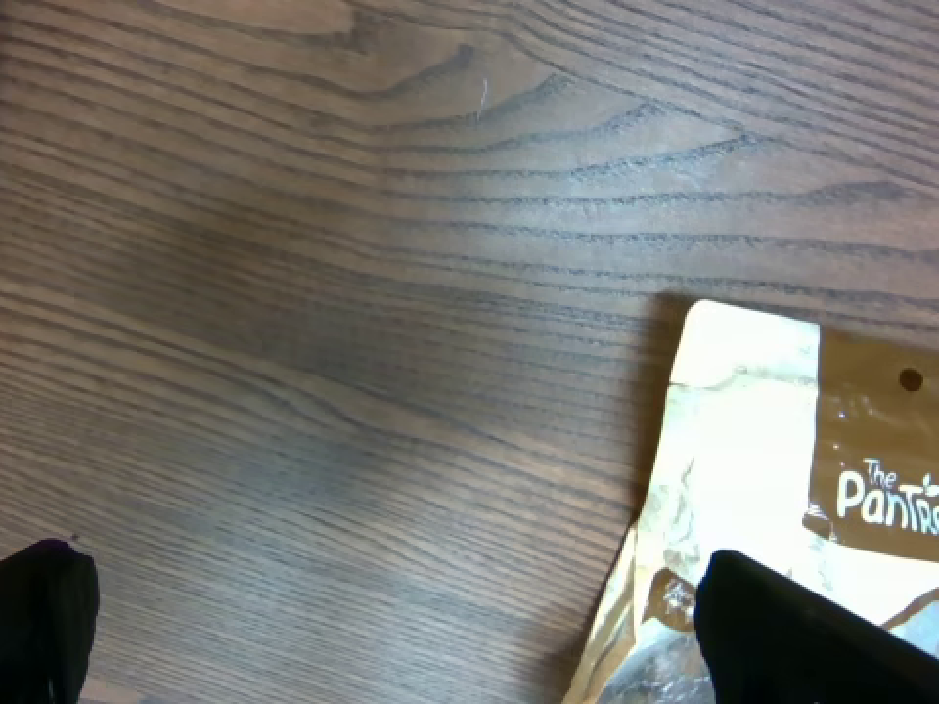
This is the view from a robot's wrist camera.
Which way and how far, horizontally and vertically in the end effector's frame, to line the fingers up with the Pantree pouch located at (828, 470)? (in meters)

Right: 0.133 meters, down: 0.043 meters.

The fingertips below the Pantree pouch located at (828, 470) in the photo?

Yes.

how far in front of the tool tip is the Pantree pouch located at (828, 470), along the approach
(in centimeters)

About 8.5 centimeters.

